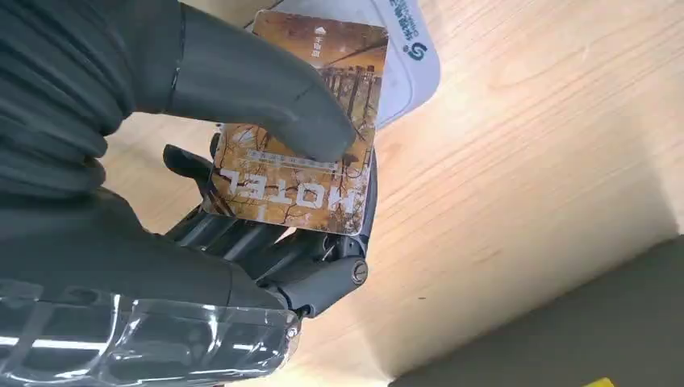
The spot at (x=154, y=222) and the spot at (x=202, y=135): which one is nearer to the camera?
the spot at (x=202, y=135)
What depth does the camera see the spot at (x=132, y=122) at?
about 20.4 centimetres
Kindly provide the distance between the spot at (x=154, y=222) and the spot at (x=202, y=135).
about 8.5 centimetres
